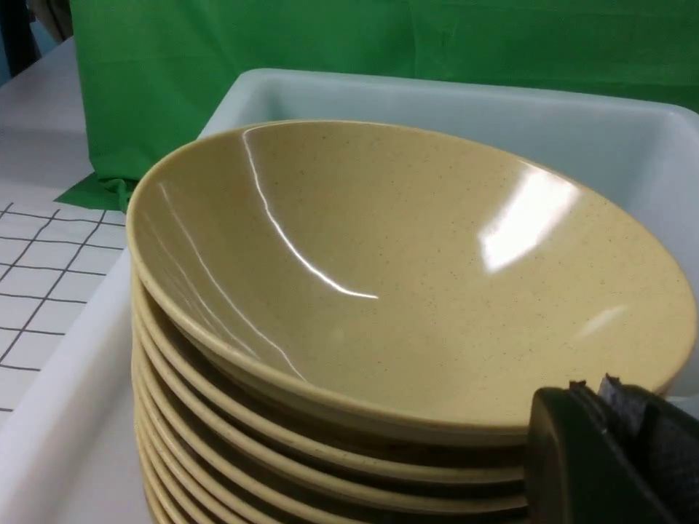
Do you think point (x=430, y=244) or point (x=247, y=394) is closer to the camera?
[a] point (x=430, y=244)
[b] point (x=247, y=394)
[b] point (x=247, y=394)
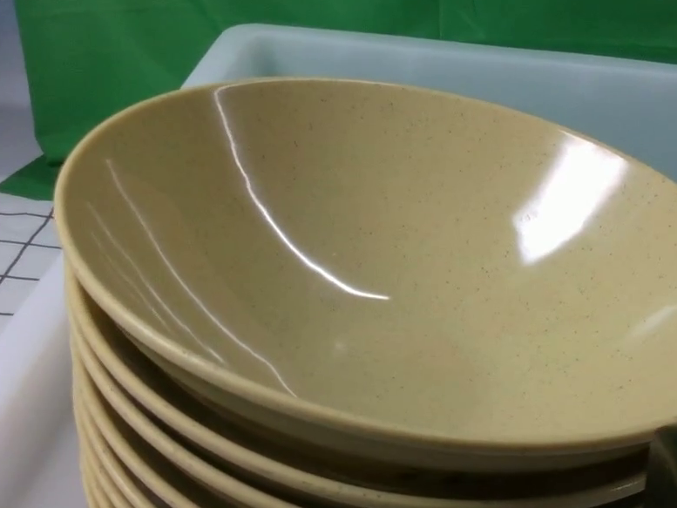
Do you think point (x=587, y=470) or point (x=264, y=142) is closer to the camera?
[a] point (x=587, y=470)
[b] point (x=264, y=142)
[a] point (x=587, y=470)
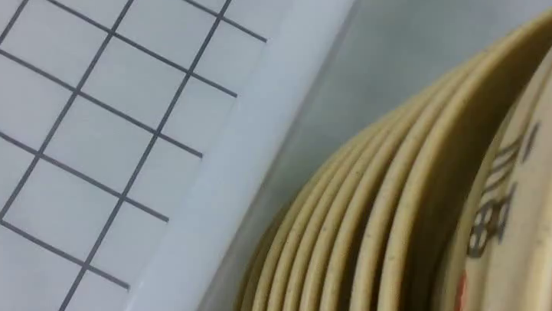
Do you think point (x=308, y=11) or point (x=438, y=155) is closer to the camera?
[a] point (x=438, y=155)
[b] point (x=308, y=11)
[a] point (x=438, y=155)
